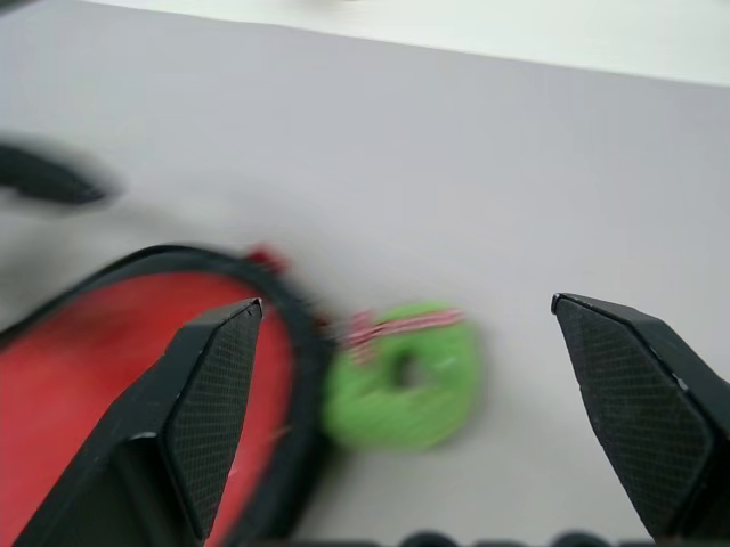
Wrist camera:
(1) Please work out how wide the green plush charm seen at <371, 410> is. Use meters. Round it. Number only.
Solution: 0.07
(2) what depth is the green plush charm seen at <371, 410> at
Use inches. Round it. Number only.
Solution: 7
